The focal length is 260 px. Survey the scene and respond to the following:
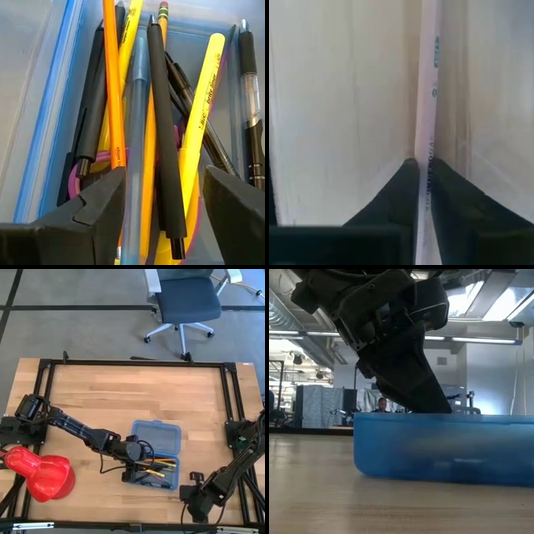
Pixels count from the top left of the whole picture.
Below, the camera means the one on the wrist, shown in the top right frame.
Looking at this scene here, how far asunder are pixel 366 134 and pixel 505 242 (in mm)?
63

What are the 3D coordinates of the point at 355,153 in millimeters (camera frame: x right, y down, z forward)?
(-17, 8, 97)

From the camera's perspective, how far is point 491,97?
0.088 metres

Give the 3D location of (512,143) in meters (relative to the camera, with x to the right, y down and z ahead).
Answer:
(0.039, 0.004, 0.091)

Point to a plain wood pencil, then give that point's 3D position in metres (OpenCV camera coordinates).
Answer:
(425, 87), at (0.008, -0.015, 0.088)

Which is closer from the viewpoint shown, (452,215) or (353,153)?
(452,215)

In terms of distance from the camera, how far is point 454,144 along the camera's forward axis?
0.300 ft

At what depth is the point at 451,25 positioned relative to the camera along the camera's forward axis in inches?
3.29

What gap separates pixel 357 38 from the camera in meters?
0.089

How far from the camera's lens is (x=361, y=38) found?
0.290ft

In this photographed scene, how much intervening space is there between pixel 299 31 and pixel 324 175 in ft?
0.176

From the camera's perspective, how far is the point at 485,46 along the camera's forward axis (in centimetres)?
8.4

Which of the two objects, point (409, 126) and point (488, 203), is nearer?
point (488, 203)

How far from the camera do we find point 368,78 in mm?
91

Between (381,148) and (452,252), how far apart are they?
0.042 metres

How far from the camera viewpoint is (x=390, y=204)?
6.5cm

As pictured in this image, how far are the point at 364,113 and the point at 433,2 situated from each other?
0.142ft
